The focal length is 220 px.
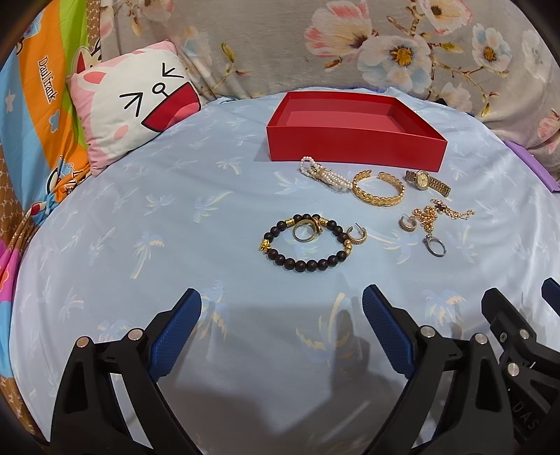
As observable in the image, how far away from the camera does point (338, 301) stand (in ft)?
0.437

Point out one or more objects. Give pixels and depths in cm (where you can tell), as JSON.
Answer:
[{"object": "bead bracelet", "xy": [305, 250]}, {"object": "bed sheet", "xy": [140, 245], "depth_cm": 18.5}, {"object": "gold ring", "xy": [305, 232]}, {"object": "red box", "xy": [354, 145], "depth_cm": 23.8}, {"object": "hoop earring", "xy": [357, 235]}]

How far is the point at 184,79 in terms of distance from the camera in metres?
0.445

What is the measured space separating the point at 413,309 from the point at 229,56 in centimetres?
67.4

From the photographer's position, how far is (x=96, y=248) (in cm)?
18.8

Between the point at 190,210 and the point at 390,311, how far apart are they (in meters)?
0.204

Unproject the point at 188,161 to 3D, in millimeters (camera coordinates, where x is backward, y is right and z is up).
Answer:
(-305, -144, 102)

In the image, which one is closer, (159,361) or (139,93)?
(159,361)

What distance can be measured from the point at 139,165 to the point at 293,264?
1.180 ft

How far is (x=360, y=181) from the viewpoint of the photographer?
0.749ft

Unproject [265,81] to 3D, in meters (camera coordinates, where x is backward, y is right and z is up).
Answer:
(-0.517, -0.042, 0.419)

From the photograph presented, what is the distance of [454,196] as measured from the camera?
7.78 inches

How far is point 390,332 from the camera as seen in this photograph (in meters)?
0.076

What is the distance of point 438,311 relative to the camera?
11.3cm

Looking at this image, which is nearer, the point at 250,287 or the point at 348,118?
the point at 250,287

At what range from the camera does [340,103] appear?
0.396 meters

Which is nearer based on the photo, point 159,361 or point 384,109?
point 159,361

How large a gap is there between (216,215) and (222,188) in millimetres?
46
